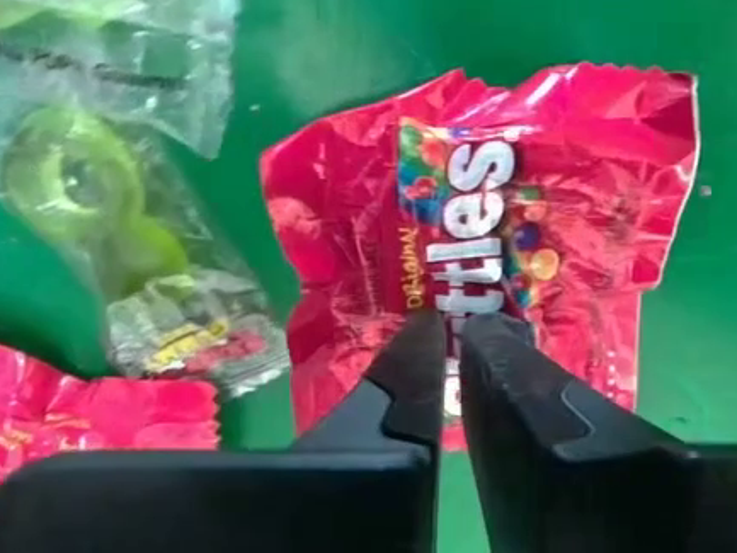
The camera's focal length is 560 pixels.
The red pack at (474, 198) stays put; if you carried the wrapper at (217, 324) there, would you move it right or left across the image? right
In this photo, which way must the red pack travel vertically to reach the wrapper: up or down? down
